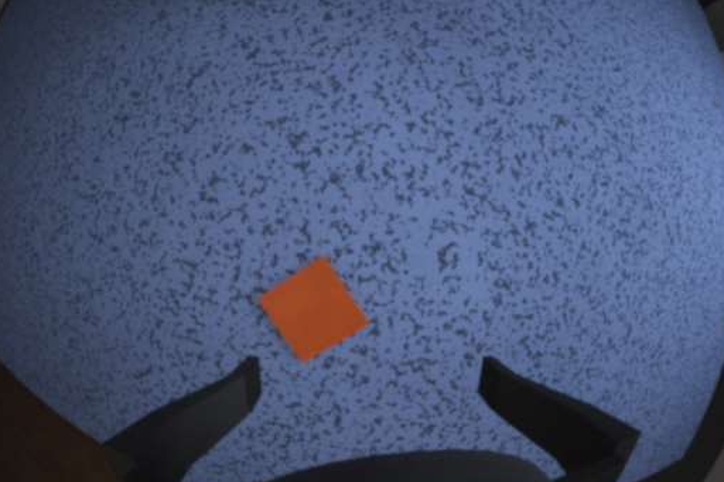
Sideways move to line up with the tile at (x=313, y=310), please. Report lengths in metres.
From here, 0.042 metres left.

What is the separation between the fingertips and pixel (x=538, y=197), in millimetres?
Around 216 millimetres, I'd say.

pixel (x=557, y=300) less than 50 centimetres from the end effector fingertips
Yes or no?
yes

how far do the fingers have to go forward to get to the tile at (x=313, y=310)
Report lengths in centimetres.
Estimated 10.7 centimetres.

